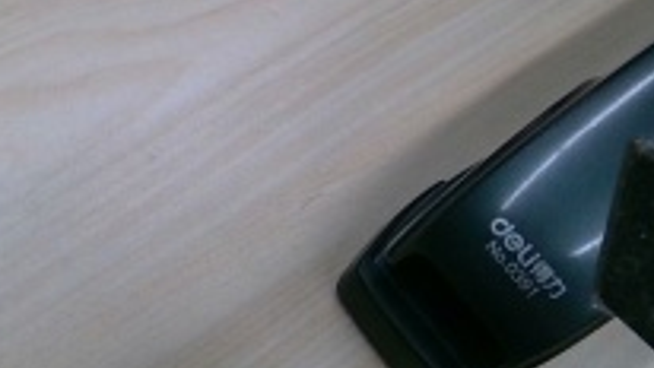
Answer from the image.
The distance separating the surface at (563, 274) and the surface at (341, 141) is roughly 7.7 cm.
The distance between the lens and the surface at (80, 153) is 19.0 cm.
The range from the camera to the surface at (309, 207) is 20.5 cm.
